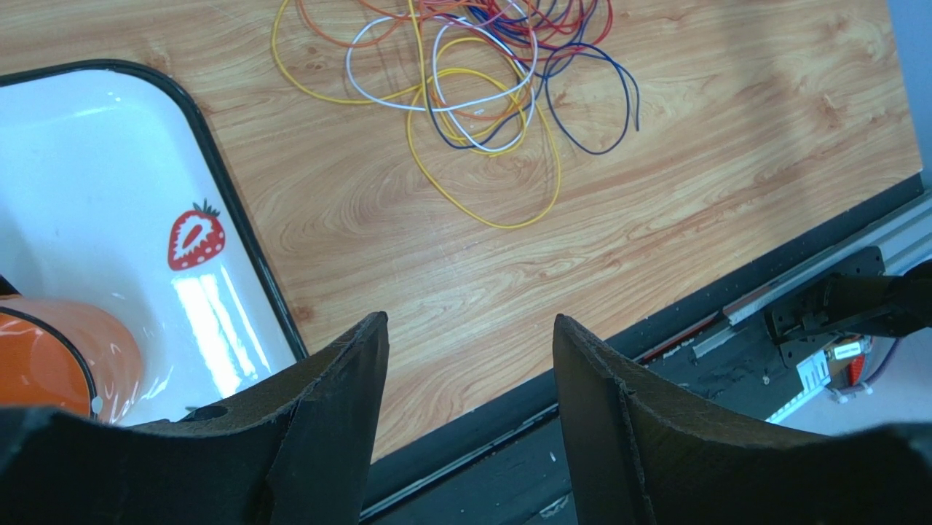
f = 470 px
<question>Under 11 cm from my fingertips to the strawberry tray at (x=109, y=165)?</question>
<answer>No</answer>
